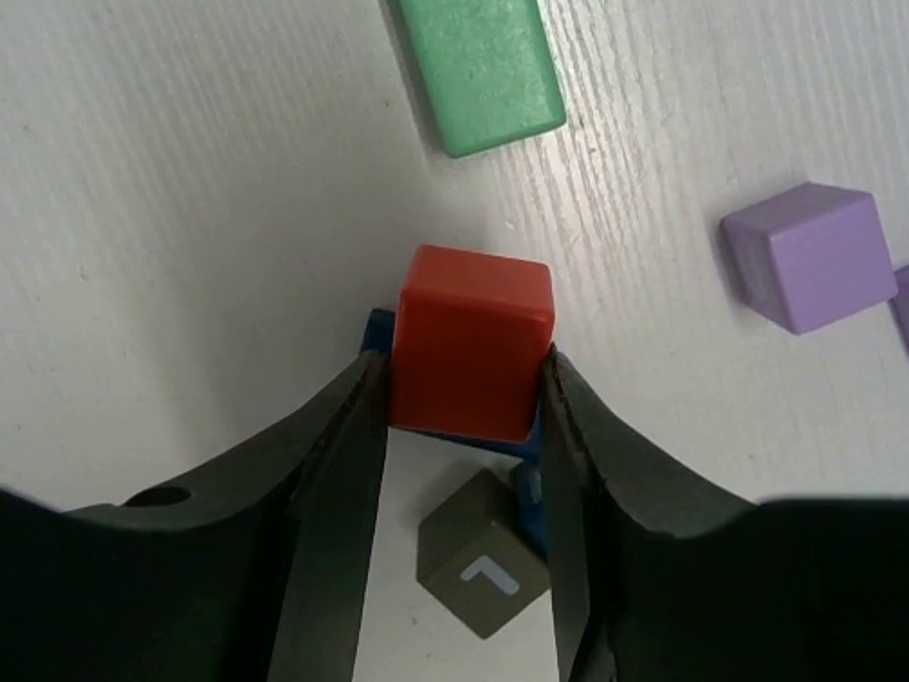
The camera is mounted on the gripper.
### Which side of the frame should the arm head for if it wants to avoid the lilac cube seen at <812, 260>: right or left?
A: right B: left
B

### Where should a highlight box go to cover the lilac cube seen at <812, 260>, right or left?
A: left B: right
B

